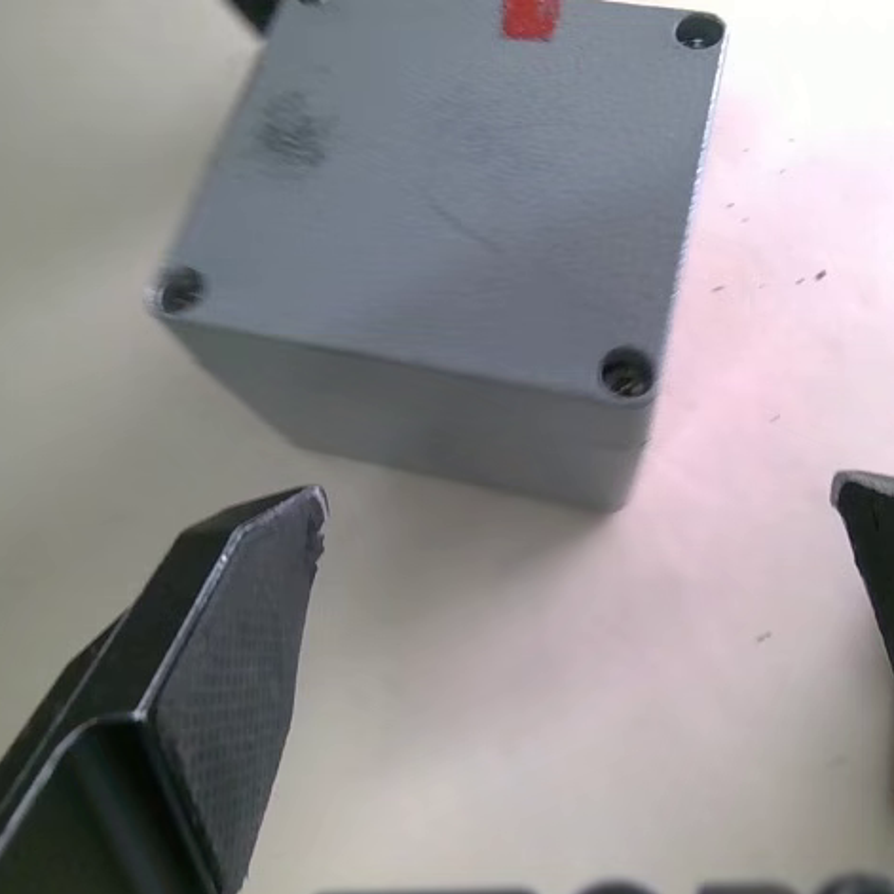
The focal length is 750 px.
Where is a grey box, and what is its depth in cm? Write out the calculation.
Position in the image: (428, 257)
Edges: (208, 169), (678, 267)
Size in the image = √((678 − 208)² + (267 − 169)²) = 480 px
Actual size ≈ 7.4 cm
Distance = focal length × actual size / size in the image = 750 × 7.4 / 480 = 11.6 cm
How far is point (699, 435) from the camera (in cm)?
15.4
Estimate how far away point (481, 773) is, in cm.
13.3
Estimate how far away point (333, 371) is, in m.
0.112
